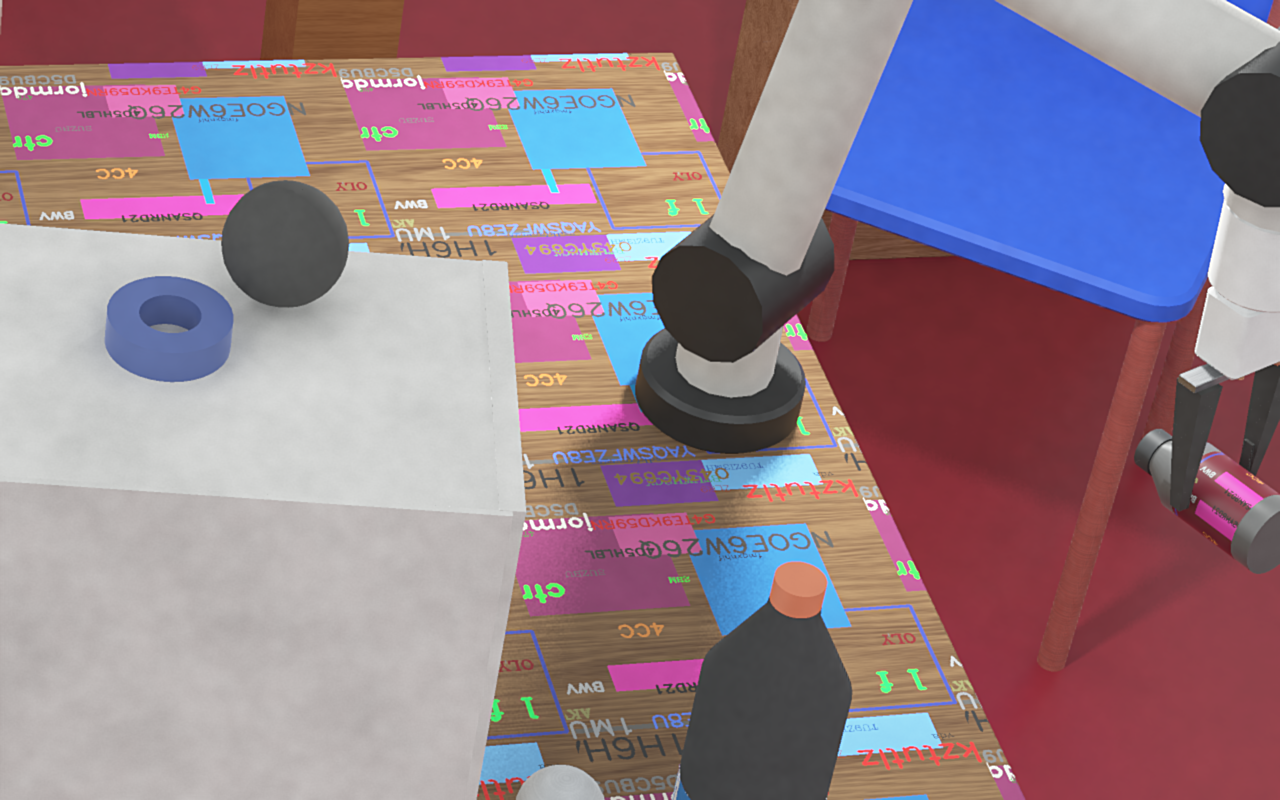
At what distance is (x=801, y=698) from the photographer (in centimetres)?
209.7

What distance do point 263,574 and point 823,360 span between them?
2.176 meters

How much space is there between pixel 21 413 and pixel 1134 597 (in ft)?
6.835

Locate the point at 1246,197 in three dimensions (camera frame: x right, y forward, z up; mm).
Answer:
(377, 2322, 126)

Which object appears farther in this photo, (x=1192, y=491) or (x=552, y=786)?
(x=1192, y=491)

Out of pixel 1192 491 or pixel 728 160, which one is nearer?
pixel 1192 491

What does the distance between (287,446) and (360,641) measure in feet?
0.359

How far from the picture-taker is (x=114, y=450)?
73.00 inches

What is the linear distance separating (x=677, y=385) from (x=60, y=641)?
846mm

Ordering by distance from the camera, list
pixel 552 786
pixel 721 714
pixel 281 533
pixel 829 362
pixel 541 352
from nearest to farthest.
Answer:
pixel 281 533 < pixel 721 714 < pixel 552 786 < pixel 541 352 < pixel 829 362

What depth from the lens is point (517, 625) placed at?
8.166ft

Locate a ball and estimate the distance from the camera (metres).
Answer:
[285, 243], 1.921 metres

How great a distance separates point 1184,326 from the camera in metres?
3.852

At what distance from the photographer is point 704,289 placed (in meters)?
2.597

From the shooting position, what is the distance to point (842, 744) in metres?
2.446

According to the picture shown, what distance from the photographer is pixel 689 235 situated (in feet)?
8.585

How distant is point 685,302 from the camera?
8.572ft

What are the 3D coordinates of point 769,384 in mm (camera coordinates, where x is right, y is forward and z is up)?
(93, 2680, 11)
